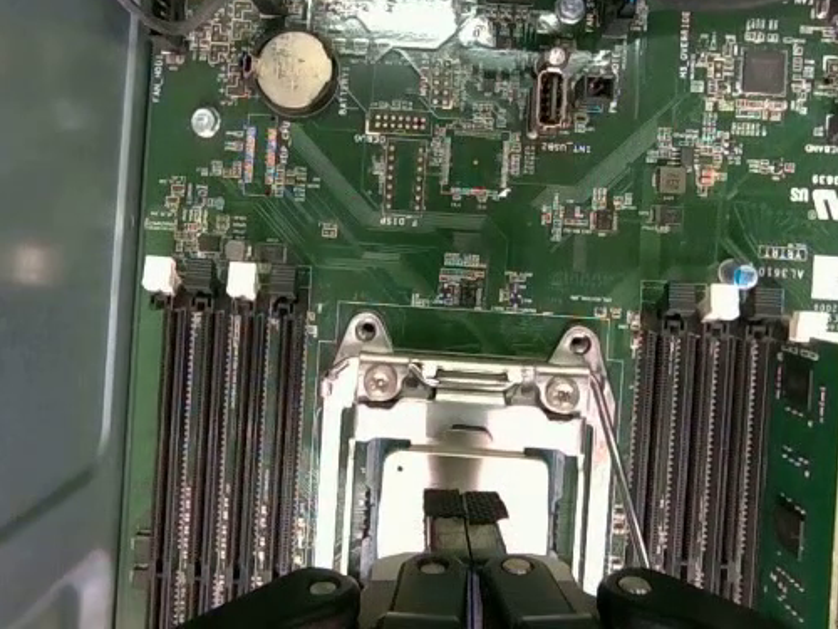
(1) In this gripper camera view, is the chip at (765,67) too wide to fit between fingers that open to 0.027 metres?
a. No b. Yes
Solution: a. No
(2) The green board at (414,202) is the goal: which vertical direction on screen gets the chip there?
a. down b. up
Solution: a. down
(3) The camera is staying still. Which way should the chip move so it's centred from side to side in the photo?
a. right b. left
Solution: b. left
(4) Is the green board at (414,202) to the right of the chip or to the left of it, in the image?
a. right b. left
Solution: b. left
